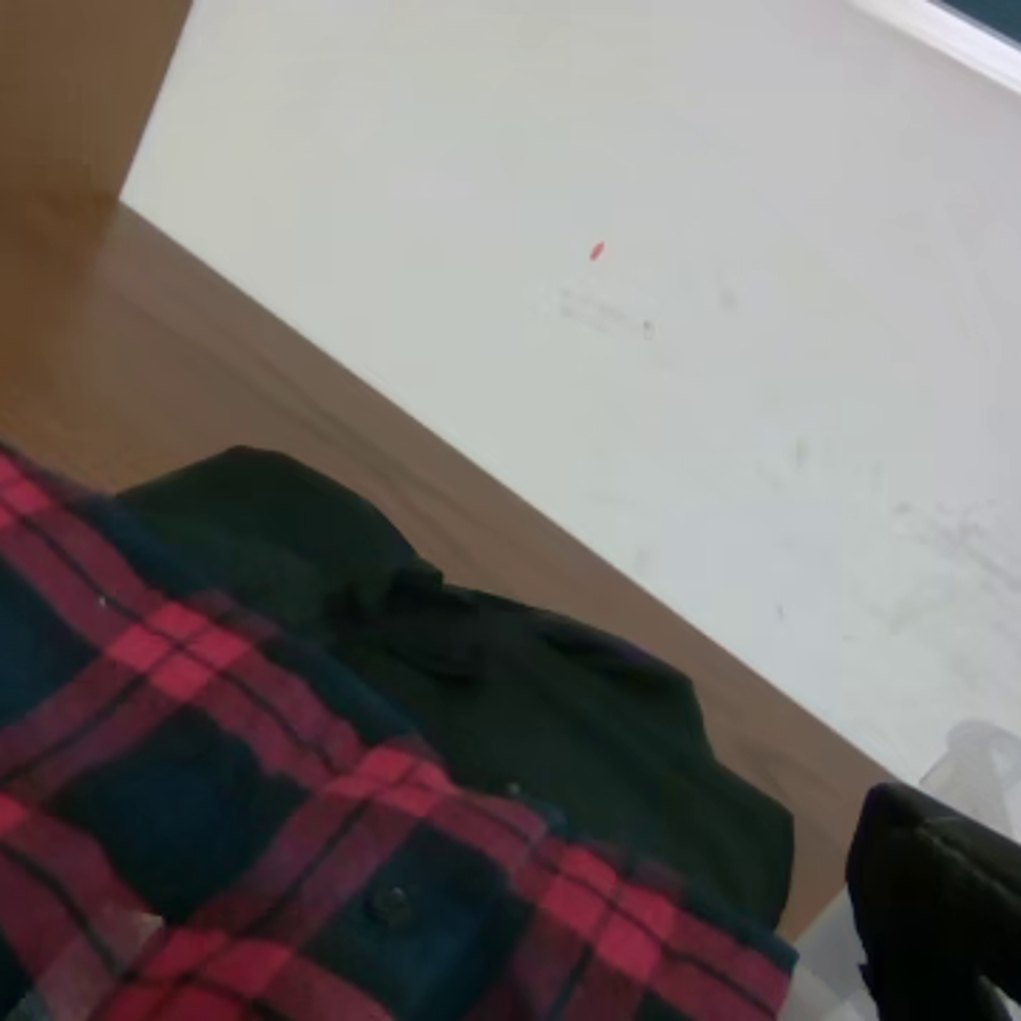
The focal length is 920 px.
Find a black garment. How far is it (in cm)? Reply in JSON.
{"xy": [562, 721], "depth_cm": 39.0}
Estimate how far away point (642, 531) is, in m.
0.617
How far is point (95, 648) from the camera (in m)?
0.263
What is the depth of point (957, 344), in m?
0.517
